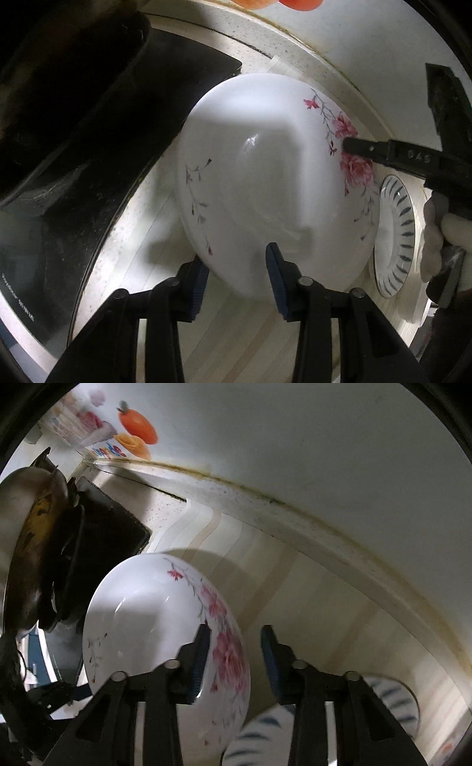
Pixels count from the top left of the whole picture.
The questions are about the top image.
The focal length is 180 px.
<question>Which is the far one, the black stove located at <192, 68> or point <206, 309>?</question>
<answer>In this photo, of the black stove located at <192, 68> and point <206, 309>, the more distant one is the black stove located at <192, 68>.</answer>
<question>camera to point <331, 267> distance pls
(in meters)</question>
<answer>The camera is separated from point <331, 267> by 0.138 meters.</answer>
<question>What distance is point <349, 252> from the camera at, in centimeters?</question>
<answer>In camera coordinates, point <349, 252> has a depth of 14.1 centimeters.</answer>
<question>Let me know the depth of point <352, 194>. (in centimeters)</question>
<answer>From the lens, point <352, 194> is about 15.1 centimeters away.</answer>
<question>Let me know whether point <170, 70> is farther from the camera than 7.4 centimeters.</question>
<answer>yes</answer>
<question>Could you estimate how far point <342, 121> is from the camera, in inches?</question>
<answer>Point <342, 121> has a depth from the camera of 6.0 inches.</answer>
